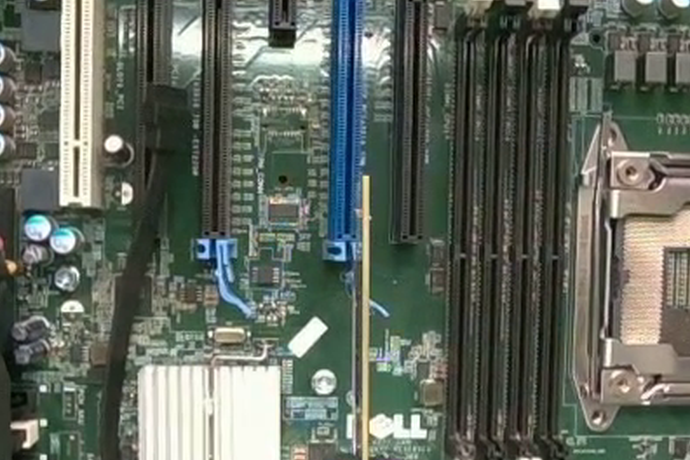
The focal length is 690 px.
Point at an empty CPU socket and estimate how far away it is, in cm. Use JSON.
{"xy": [689, 279], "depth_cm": 22.9}
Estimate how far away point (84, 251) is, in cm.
21.7
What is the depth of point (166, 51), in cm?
21.3
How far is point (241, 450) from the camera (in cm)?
21.4
